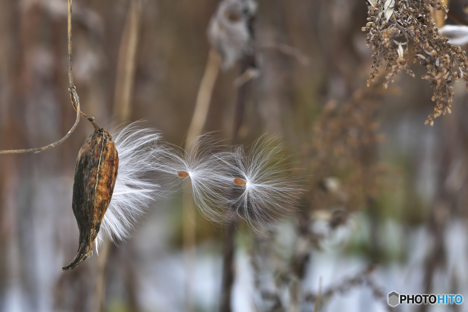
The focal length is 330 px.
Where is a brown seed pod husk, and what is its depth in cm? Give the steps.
Pixel: (93, 189)
Edge pixels: (76, 266), (102, 130)
Size in the image = √((102 - 76)² + (266 - 130)²) = 138 px
True size ≈ 9.5 cm
Depth = focal length · true size / size in the image = 330 · 9.5 / 138 = 22.7 cm
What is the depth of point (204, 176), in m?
0.303
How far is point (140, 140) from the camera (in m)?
0.307
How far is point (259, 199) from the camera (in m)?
0.291
